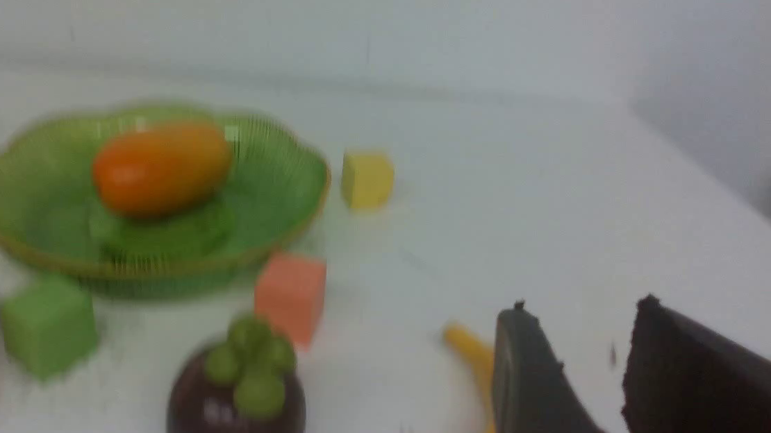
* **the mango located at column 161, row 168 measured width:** 6.5 cm
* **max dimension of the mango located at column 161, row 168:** 10.6 cm
